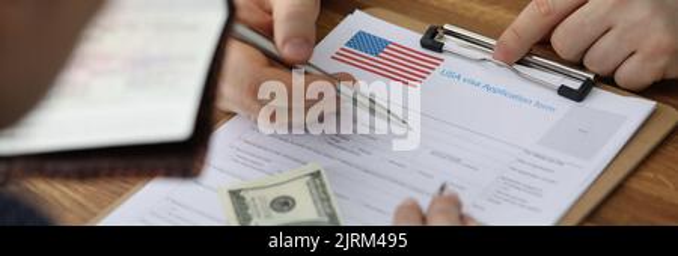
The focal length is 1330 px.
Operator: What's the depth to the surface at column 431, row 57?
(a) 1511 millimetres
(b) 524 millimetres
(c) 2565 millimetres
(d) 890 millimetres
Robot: d
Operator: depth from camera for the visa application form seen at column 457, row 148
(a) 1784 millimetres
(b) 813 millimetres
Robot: b
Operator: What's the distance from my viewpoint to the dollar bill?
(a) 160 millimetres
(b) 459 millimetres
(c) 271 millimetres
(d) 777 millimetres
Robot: d
